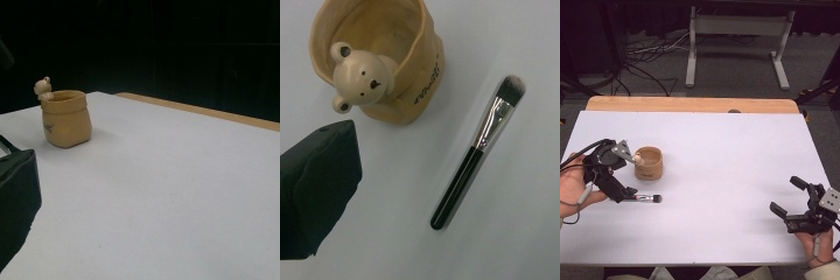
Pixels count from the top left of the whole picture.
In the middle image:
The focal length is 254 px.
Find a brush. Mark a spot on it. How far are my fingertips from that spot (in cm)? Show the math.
Where the fingertips would meet: pixel (479, 144), depth ≈ 11.2 cm
Brush: pixel (475, 153), depth ≈ 20.4 cm
Ahead = object depth - fingertip depth = 20.4 - 11.2 = 9.2 cm
Right of the fingertips ≈ 0.5 cm
Down from the fingertips ≈ 0.9 cm
Total distance = sqrt(ahead^2 + right^2 + down^2) = sqrt(9.2^2 + 0.5^2 + 0.9^2) = 9.3 cm
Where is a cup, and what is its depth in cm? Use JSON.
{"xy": [379, 60], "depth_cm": 13.0}
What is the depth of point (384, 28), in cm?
20.6
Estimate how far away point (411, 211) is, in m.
0.214
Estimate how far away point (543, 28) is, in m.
0.215
